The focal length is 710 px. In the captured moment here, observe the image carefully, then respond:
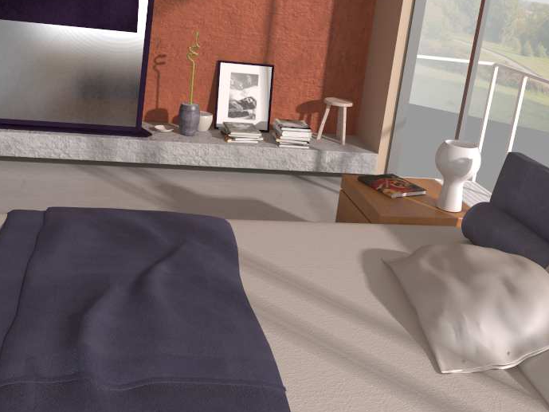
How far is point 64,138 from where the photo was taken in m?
5.08

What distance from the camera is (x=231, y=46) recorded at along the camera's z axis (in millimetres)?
5657

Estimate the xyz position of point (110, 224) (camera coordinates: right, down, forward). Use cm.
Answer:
(-64, 7, 280)

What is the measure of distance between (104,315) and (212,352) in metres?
0.34

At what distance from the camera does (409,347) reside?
2.20 meters

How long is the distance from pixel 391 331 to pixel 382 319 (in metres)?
0.08

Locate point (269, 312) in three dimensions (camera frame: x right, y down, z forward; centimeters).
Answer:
(-1, 35, 232)

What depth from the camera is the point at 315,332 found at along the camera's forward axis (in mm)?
2228

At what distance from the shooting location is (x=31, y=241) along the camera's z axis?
8.55 feet

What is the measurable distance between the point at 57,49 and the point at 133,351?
355 centimetres

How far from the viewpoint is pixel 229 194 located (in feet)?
16.8

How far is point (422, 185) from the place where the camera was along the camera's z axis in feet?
12.8

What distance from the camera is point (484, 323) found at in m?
2.19

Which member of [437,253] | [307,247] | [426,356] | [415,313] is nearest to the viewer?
[426,356]

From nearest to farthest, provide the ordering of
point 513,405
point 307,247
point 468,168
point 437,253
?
point 513,405, point 437,253, point 307,247, point 468,168

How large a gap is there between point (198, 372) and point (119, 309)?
0.38 metres

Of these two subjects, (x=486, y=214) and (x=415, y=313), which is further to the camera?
(x=486, y=214)

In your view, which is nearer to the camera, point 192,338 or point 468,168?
point 192,338

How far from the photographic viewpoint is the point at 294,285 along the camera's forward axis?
8.28 ft

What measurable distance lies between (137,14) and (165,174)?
3.91ft

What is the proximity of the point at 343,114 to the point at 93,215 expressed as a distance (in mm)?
3211

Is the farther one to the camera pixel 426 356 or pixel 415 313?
pixel 415 313

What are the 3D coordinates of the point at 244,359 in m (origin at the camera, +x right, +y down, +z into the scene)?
(-0.08, 0.43, 2.01)
